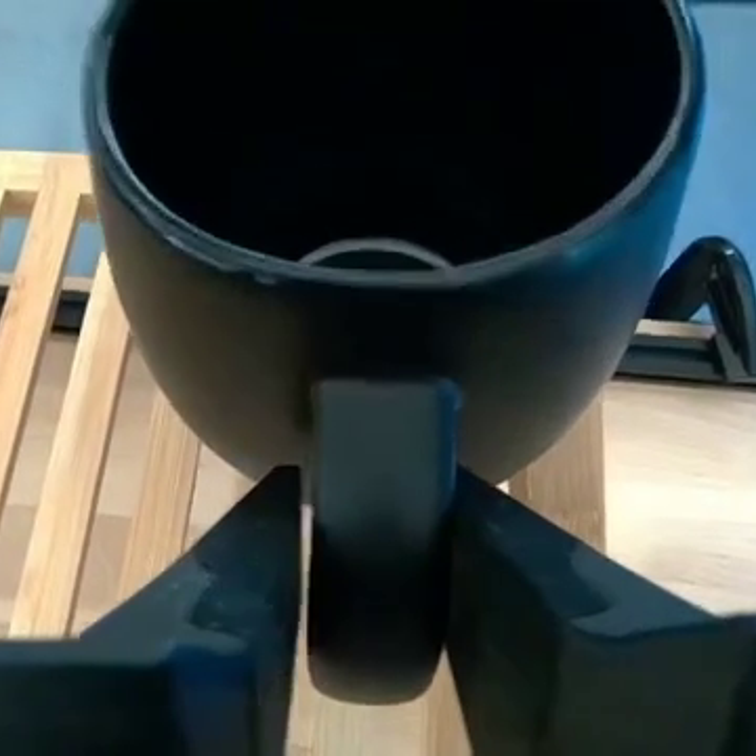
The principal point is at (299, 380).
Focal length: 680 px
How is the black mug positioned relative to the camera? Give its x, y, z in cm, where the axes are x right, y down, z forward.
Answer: [2.0, -4.6, 14.8]
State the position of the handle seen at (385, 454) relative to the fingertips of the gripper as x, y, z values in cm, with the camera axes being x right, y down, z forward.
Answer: [0.1, -0.9, -2.4]
